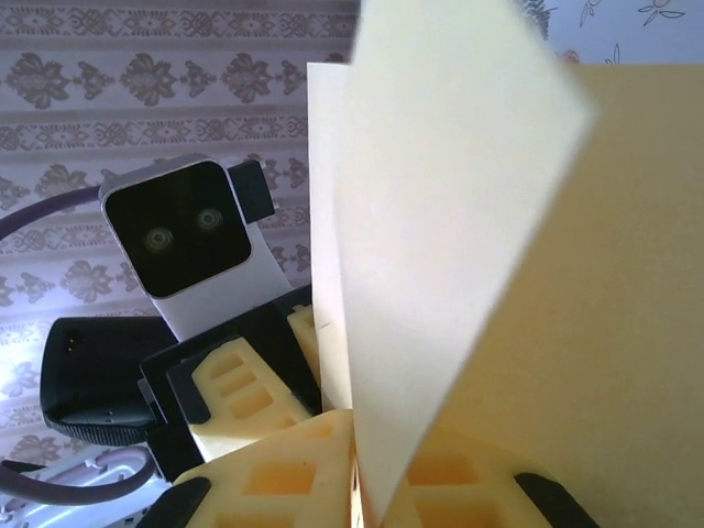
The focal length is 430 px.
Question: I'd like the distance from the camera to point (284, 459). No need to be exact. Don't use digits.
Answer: Seven centimetres

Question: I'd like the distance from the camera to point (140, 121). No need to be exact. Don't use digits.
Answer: Sixty centimetres

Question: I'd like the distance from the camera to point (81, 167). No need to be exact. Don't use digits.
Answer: Sixty centimetres

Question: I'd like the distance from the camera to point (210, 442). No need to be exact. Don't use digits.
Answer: Eleven centimetres

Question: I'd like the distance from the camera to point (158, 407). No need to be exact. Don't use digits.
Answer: Sixteen centimetres

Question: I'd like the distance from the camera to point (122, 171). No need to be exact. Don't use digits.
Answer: Sixty-two centimetres

